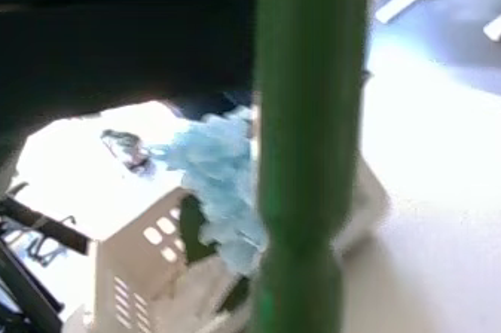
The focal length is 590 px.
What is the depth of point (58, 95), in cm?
9.3
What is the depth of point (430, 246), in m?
0.613
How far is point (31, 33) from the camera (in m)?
0.088
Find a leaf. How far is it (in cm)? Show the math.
Location: (191, 219)
Edges: (181, 203), (203, 257)
Apparent size = sqrt((203 - 181)^2 + (257 - 203)^2) = 58 px
Real size: about 6.8 cm
Distance = focal length * real size / apparent size = 590 * 6.8 / 58 = 69.2 cm
